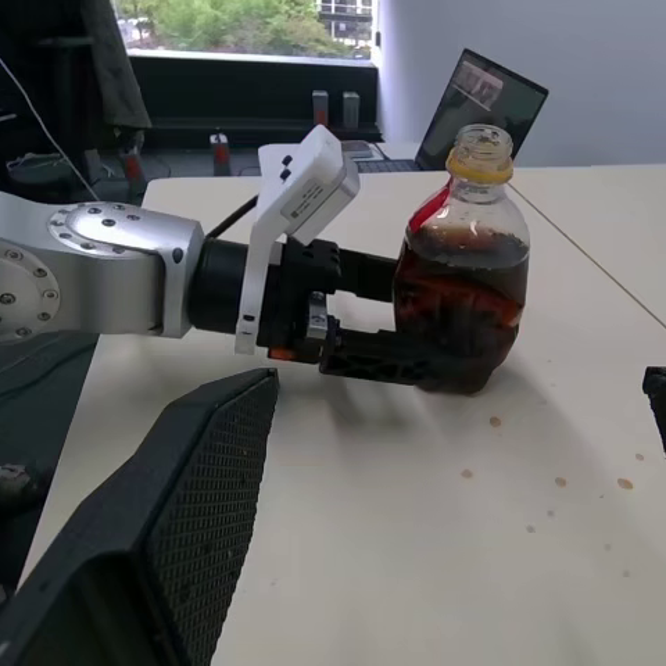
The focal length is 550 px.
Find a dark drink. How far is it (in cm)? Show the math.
Position in the image: (461, 280)
Edges: (395, 303), (519, 315)
Apparent span = √((519 - 395)² + (315 - 303)²) = 125 px
Real span ≈ 6.6 cm
Depth = focal length · real span / apparent span = 550 · 6.6 / 125 = 29.0 cm
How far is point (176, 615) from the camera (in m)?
0.062
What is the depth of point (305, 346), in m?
0.259
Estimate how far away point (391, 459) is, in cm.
26.8
